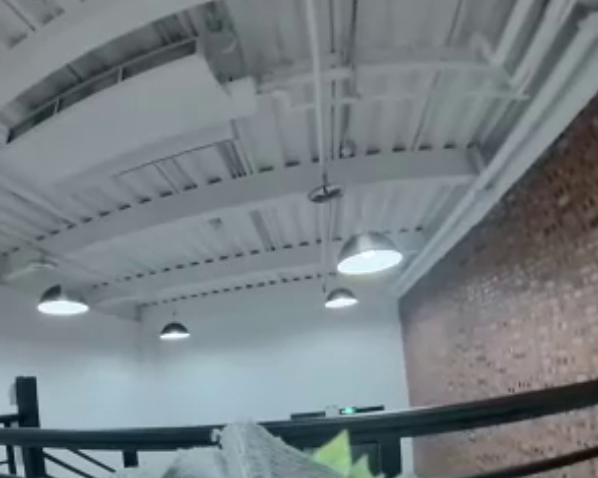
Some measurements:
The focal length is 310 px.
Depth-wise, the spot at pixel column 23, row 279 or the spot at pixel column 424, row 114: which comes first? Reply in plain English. Closer: the spot at pixel column 424, row 114
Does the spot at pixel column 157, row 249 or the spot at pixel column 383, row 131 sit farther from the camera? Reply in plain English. I think the spot at pixel column 157, row 249.
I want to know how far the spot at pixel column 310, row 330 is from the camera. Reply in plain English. Close to 5.47 meters.
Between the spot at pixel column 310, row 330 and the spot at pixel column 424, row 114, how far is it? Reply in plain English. It's about 4.01 meters.
